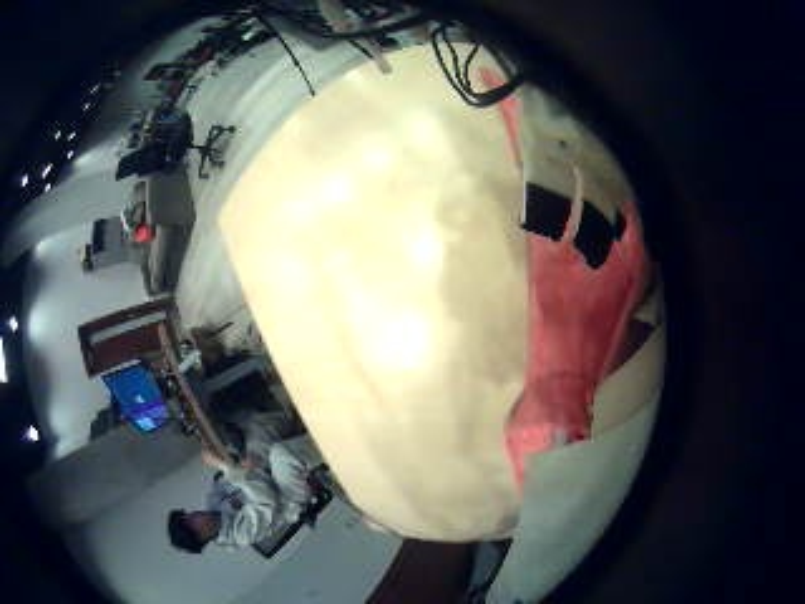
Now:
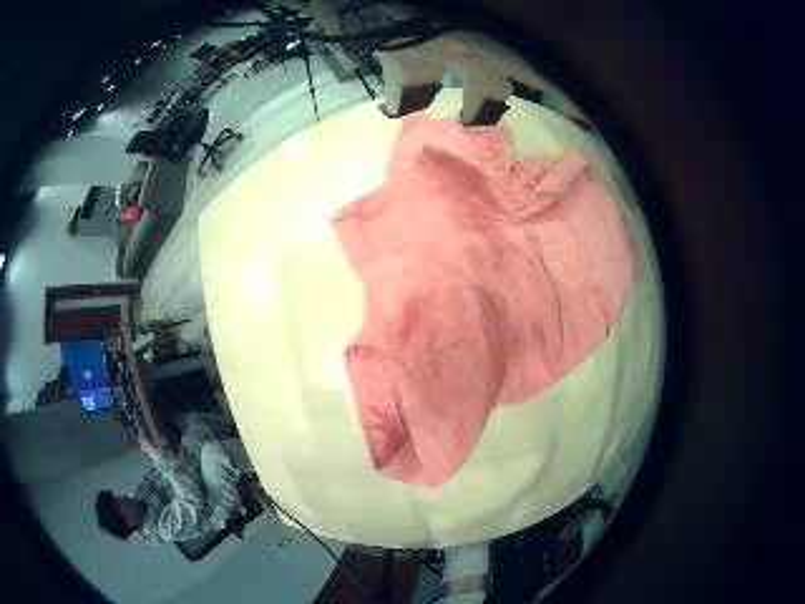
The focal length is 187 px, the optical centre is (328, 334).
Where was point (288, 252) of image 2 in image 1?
[382, 249]
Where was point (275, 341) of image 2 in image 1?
[376, 372]
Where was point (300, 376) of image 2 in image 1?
[415, 412]
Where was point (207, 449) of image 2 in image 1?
[276, 451]
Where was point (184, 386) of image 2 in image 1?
[241, 390]
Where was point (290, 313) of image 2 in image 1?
[399, 338]
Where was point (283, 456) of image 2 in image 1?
[382, 482]
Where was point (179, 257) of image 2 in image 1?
[206, 261]
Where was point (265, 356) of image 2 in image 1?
[361, 389]
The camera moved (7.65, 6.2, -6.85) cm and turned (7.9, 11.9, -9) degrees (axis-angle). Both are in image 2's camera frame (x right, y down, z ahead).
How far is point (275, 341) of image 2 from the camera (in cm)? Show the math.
Match in image 1: (376, 372)
Lens distortion: small
Corrected for the turn = (376, 372) rotated by (-7.9, -11.9, 9) degrees = (329, 402)
Disparity in y = 402 - 341 = 61 px
Pixels from centre = 402 - 334 = 68 px
Depth = (focal length * move down - pixels from centre * move ahead) / disparity = (187 * 6.2 - 68 * (-6.85)) / 61 = (1159.4 - (-465.8)) / 61 = 1625.2 / 61 = 26.6 cm
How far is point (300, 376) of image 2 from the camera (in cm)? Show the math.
Match in image 1: (415, 412)
Lens distortion: too large to triangulate
Depth: about 24.7 cm
